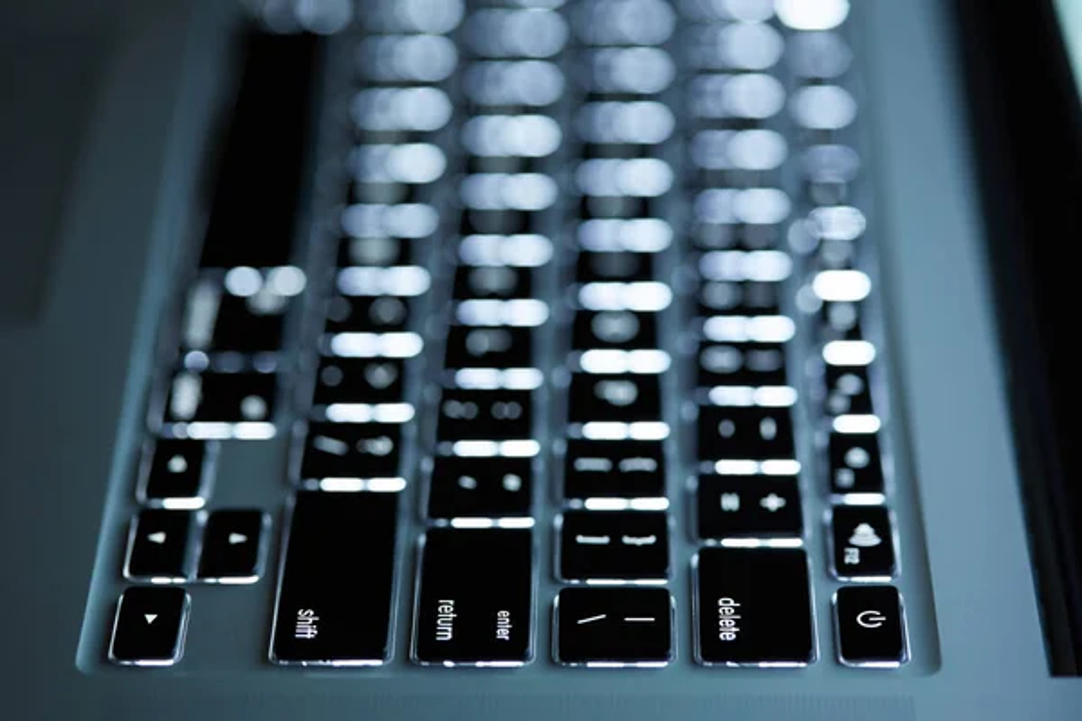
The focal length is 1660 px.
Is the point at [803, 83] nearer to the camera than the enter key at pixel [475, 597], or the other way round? The enter key at pixel [475, 597]
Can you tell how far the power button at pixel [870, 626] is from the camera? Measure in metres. 0.220 m
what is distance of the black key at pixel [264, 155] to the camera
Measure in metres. 0.270 m
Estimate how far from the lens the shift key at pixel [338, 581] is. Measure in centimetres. 22.4 cm
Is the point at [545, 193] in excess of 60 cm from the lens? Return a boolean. False
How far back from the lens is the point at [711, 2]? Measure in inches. 11.3 in
